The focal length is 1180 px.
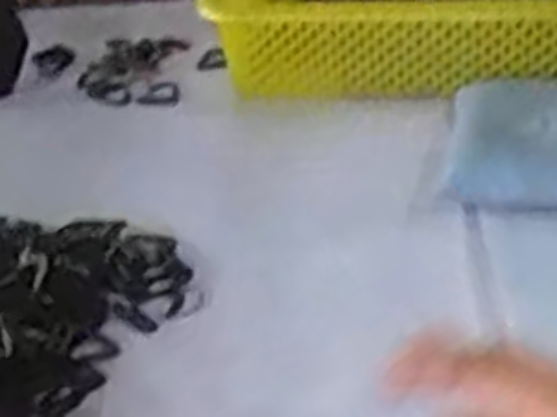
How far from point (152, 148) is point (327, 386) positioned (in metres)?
0.319

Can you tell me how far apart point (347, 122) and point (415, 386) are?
43.8 centimetres

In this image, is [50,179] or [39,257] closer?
[39,257]

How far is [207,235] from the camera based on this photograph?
813mm

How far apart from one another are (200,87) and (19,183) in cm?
20.3

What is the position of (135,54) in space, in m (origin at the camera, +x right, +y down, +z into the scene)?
(-0.128, -0.137, 1.052)

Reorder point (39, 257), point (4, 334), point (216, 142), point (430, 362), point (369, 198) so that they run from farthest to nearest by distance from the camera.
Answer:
point (216, 142), point (369, 198), point (39, 257), point (4, 334), point (430, 362)

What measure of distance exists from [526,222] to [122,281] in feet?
0.890

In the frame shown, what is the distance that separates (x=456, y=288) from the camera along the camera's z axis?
76.1 centimetres

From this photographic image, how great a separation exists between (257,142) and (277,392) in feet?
1.018

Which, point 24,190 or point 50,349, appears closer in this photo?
point 50,349

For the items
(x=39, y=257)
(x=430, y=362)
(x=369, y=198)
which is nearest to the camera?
(x=430, y=362)

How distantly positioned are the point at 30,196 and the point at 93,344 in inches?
7.53

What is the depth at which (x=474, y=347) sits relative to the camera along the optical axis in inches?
21.49

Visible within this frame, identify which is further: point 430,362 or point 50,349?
point 50,349

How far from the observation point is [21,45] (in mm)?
1074

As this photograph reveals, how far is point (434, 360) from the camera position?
54.2cm

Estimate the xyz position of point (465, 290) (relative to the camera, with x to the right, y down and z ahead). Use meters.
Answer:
(0.120, 0.053, 0.761)

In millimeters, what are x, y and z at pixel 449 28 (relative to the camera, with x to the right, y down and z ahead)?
(129, -136, 914)

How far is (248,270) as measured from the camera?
772mm

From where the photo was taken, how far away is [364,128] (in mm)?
932

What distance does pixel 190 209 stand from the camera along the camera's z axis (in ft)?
2.754

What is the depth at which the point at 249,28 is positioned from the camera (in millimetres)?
924
